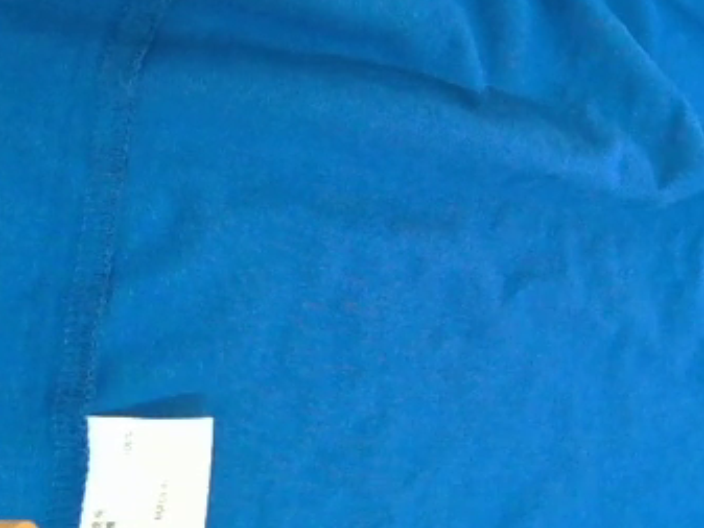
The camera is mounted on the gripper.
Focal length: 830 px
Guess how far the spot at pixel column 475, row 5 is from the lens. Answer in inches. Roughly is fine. Roughly 8 in
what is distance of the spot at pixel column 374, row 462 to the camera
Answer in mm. Roughly 217 mm
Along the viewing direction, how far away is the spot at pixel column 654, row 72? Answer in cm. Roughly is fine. Roughly 22 cm
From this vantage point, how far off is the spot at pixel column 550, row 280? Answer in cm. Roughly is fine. Roughly 23 cm
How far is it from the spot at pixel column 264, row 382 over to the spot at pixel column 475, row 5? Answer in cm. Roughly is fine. Roughly 11 cm
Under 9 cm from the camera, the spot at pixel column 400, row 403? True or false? False
